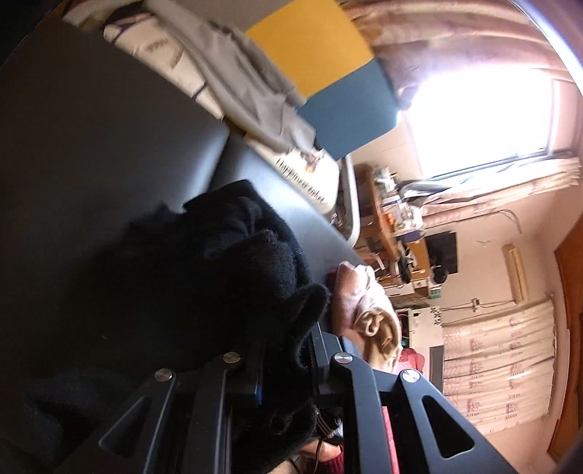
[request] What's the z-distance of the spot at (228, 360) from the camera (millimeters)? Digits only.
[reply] 78
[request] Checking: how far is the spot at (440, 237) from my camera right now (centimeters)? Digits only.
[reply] 211.2
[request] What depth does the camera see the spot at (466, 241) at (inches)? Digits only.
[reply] 81.8
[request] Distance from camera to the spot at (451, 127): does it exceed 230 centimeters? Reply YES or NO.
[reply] NO
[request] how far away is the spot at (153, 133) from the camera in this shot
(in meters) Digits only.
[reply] 0.233
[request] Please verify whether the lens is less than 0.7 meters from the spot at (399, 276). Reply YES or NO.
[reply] NO
